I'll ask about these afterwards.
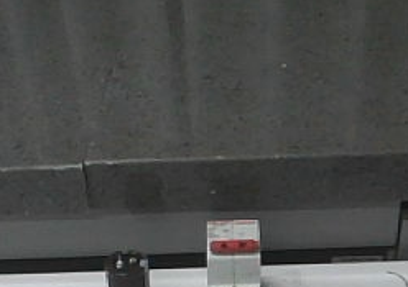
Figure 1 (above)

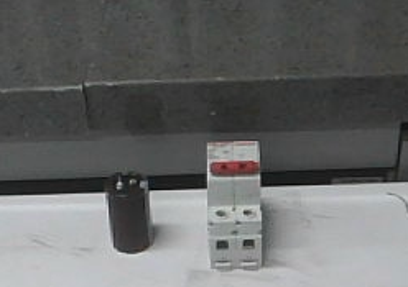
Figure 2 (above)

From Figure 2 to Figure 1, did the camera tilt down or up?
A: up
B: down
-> A
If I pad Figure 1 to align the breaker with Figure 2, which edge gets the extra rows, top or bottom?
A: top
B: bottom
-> B
